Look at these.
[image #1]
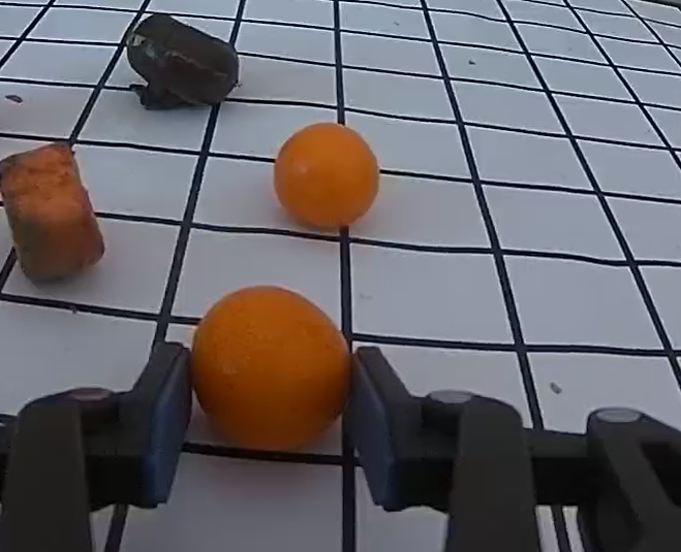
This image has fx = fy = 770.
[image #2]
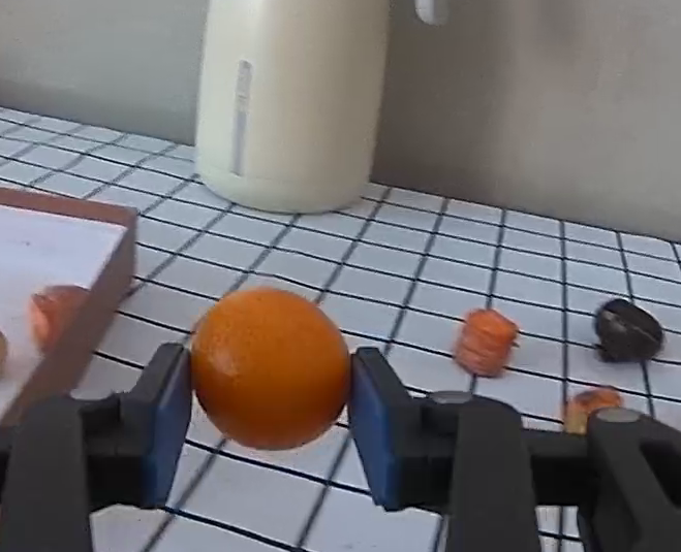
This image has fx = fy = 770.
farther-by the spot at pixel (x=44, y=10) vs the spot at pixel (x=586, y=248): 13 cm
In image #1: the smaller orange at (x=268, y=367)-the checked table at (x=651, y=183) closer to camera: the smaller orange
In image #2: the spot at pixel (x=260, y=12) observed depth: 49 cm
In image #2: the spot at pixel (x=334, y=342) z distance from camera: 15 cm
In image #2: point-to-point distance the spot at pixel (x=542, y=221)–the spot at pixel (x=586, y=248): 5 cm
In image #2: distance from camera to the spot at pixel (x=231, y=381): 14 cm
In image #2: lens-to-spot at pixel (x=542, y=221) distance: 60 cm
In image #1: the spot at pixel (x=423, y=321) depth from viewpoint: 21 cm
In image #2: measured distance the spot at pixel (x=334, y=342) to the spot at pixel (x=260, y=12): 40 cm
